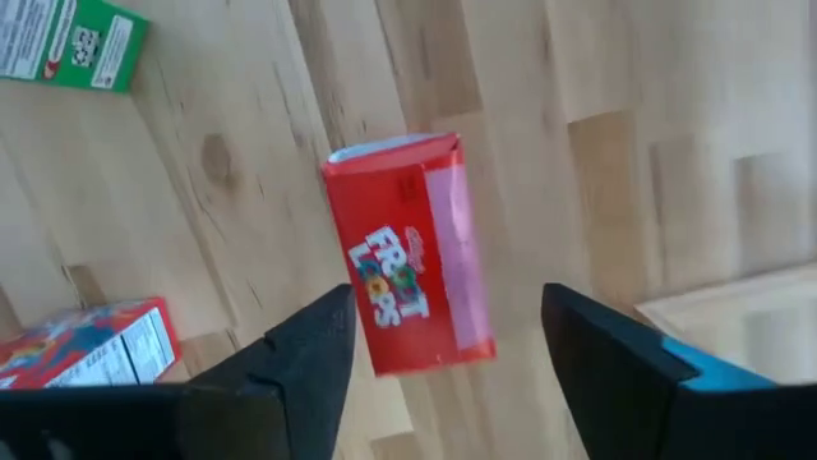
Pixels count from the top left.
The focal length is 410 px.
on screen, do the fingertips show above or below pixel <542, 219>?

Below.

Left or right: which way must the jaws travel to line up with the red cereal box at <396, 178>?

Left.

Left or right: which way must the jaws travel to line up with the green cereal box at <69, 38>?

Left.

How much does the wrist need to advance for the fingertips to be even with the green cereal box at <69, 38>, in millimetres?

95 millimetres.

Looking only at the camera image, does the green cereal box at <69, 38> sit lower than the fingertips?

No.

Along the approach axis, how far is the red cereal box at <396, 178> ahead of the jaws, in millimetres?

17 millimetres.

